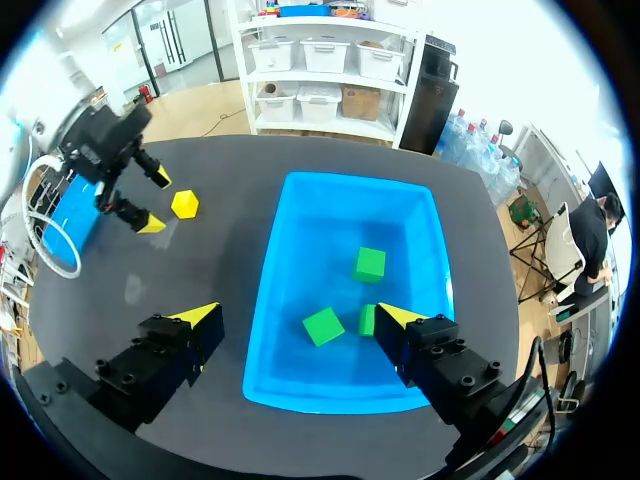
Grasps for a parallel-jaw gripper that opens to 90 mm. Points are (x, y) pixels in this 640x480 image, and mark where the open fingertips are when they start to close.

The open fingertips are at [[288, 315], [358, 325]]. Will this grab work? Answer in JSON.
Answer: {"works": false, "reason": "blocked"}

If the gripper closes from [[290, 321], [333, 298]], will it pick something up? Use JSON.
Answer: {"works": false, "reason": "blocked"}

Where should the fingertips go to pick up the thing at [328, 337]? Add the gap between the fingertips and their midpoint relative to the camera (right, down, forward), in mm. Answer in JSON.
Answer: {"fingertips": [[299, 339], [344, 316]], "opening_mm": 52, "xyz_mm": [16, 97, 201]}

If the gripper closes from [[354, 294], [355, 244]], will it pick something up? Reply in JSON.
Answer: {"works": true}

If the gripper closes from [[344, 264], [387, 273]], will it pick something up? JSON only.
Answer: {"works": true}

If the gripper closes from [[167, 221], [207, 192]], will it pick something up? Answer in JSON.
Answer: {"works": true}

